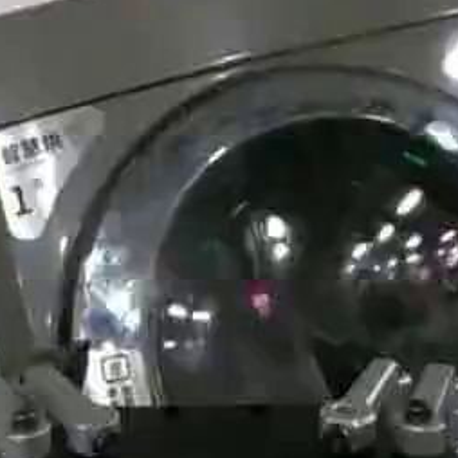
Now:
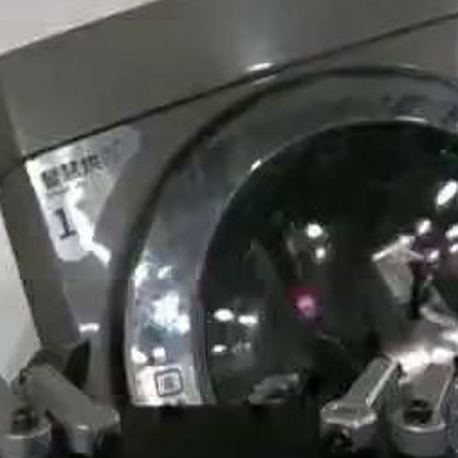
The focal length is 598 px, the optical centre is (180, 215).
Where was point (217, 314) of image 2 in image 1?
[170, 306]
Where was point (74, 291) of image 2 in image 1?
[27, 270]
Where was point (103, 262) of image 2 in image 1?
[58, 243]
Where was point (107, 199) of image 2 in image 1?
[66, 178]
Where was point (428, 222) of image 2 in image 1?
[389, 228]
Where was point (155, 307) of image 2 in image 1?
[108, 292]
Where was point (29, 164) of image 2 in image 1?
out of view
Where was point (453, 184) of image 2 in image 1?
[417, 192]
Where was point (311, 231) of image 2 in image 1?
[270, 226]
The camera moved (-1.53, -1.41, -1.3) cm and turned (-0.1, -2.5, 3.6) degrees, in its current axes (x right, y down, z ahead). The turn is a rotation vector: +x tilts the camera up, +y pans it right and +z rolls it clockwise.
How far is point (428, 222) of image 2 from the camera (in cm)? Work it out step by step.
In image 1: (389, 228)
Lens distortion: small
Without the rotation = (389, 228) rotated by (0.1, 2.5, -3.6) degrees = (419, 213)
Parallax in x = 419 - 428 = -9 px, too small to triangulate
Depth by eye: about 65.8 cm
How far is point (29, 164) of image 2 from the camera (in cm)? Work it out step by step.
In image 1: out of view, so can't triangulate
Depth by eye: about 64.1 cm
